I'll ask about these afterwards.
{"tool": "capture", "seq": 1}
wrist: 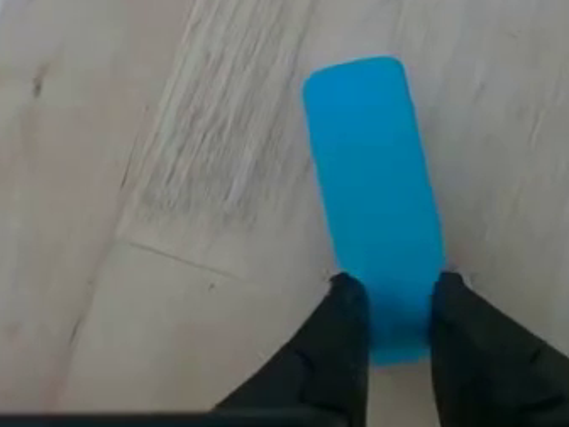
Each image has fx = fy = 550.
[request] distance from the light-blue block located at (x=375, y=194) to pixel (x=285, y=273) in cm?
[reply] 2.7 cm
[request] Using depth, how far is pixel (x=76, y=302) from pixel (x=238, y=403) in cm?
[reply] 6.9 cm
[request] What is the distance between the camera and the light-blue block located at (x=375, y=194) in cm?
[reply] 9.5 cm
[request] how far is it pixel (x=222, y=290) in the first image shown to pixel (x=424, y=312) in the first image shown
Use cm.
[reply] 4.2 cm
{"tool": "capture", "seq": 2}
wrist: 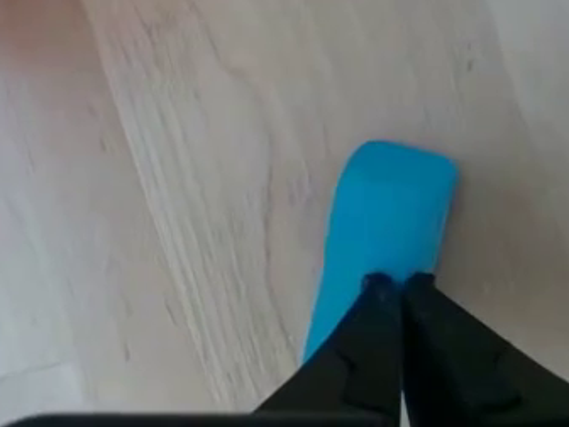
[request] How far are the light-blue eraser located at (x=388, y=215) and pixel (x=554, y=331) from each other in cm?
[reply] 3.3 cm
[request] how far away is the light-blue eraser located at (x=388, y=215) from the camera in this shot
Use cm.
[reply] 9.3 cm
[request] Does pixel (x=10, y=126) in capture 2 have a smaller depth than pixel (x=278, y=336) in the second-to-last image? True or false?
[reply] false
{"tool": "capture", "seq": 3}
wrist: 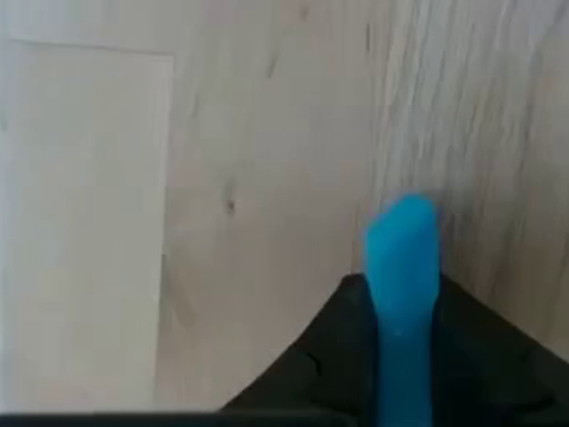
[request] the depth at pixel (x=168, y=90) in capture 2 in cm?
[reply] 11.3 cm
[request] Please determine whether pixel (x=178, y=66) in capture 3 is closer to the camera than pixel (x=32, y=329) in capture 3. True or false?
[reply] true
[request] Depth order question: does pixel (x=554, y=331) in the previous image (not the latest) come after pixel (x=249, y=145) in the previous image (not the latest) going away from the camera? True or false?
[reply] false
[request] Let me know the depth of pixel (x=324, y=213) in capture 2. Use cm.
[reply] 10.2 cm
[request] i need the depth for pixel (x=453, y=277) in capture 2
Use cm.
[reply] 9.3 cm
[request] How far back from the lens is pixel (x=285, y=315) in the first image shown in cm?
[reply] 11.0 cm
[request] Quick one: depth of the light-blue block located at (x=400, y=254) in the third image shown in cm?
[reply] 8.4 cm
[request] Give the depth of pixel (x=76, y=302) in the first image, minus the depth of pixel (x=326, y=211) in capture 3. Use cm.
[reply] 3.2 cm
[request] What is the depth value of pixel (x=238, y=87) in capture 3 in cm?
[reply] 8.8 cm
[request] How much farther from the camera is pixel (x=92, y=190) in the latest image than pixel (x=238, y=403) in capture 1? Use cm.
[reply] 4.1 cm
